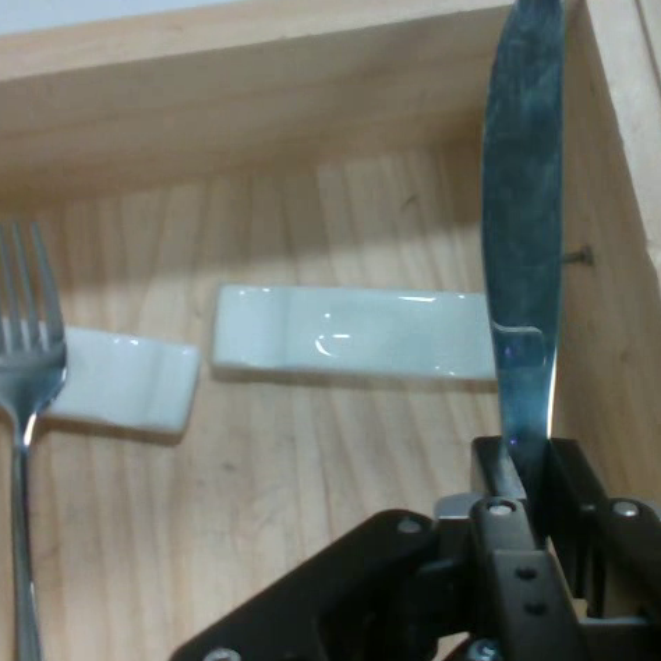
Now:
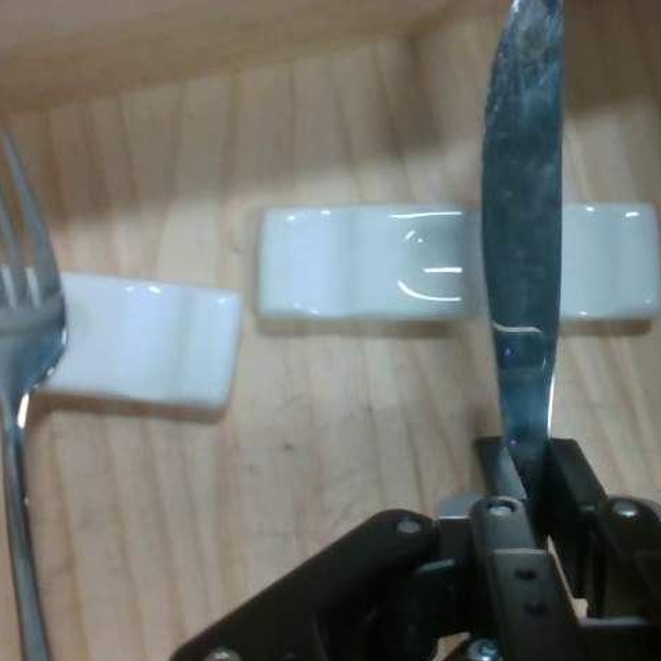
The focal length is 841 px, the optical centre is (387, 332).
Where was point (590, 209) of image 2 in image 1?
[462, 297]
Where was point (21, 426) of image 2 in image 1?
[27, 441]
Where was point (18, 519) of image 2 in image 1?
[18, 512]
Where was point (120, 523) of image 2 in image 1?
[96, 519]
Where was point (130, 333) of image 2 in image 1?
[114, 375]
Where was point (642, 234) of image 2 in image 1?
hidden
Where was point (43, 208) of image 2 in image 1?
[55, 278]
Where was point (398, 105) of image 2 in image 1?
[329, 213]
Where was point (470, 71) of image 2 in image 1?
[384, 191]
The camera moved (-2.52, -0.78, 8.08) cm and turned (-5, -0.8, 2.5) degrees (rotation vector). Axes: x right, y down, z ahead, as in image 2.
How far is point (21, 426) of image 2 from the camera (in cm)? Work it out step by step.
Same point in image 1: (27, 441)
Lens distortion: small
Without the rotation = (27, 441) rotated by (5, 0.8, -2.5) degrees = (47, 382)
Parallax in y = 382 - 426 = -44 px
Pixels from centre = 382 - 332 = 50 px
Depth = (focal length × move down - pixels from centre × move ahead) / parallax = (841 × (-0.78) - 50 × 8.08) / (-44) = (-655.98 - 404) / (-44) = -1059.98 / (-44) = 24.1 cm
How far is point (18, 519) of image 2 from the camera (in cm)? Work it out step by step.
Same point in image 1: (18, 512)
Lens distortion: small
Without the rotation = (18, 512) rotated by (5, 0.8, -2.5) degrees = (44, 451)
Parallax in y = 451 - 519 = -68 px
Pixels from centre = 451 - 332 = 119 px
Depth = (focal length × move down - pixels from centre × move ahead) / parallax = (841 × (-0.78) - 119 × 8.08) / (-68) = (-655.98 - 961.52) / (-68) = -1617.5 / (-68) = 23.8 cm
